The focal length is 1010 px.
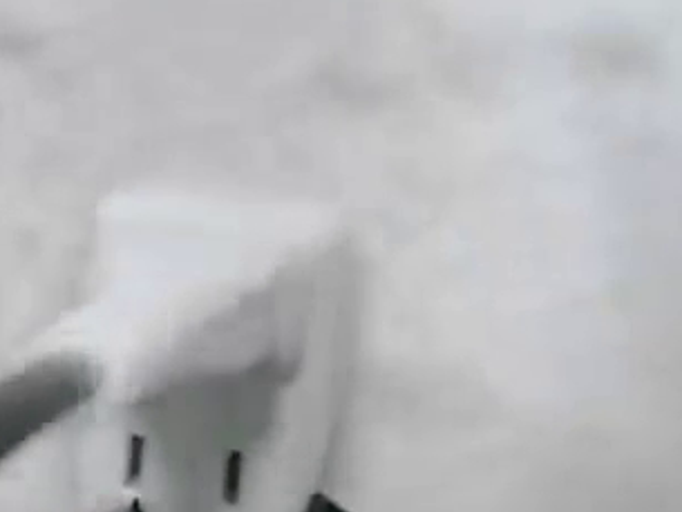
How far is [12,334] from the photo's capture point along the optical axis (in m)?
0.122

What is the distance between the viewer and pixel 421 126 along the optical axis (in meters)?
0.121

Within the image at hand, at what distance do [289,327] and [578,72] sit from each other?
1.67 inches

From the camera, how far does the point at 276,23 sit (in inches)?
4.64

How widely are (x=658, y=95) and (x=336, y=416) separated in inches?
2.01

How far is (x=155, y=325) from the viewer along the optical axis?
10.7 centimetres

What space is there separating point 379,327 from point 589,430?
0.091ft

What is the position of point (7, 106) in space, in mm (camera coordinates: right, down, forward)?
(-39, -18, 118)

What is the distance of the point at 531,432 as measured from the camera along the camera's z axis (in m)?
0.127

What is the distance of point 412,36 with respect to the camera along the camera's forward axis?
0.119 metres

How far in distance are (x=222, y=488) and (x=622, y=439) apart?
0.158 feet

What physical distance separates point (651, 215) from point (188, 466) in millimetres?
60

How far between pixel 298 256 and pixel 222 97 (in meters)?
0.020

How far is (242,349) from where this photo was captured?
0.373 feet

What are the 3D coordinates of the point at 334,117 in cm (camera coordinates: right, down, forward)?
(-0.1, -1.6, 12.0)

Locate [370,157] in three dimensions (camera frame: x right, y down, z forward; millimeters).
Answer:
(3, -11, 121)

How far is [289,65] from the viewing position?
11.9cm

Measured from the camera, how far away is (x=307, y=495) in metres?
0.125
